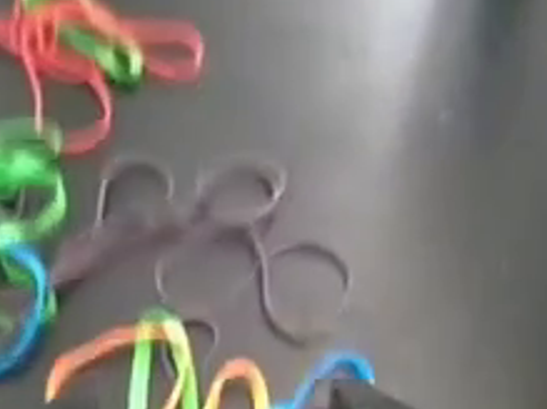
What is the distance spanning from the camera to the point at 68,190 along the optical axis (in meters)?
0.336

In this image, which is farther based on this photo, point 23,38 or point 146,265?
point 23,38

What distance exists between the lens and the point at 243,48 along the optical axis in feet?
1.286

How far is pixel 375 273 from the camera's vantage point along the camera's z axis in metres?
0.334

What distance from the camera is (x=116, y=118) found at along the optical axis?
360mm

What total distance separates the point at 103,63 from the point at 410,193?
0.147 metres

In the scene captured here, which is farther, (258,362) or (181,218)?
(181,218)

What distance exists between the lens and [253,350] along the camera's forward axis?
0.308 metres

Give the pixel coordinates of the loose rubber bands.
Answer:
(141, 335)

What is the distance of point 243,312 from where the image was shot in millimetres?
316

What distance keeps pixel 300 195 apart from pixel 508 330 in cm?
9.7

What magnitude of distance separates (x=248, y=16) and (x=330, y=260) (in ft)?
0.449

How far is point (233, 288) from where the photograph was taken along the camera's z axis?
0.322m

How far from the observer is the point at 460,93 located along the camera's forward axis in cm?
39.2

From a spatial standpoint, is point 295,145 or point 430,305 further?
point 295,145

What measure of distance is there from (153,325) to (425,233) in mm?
120

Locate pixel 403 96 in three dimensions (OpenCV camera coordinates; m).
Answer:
(0.056, -0.048, 0.387)

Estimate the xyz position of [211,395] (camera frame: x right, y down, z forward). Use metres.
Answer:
(-0.023, 0.069, 0.289)
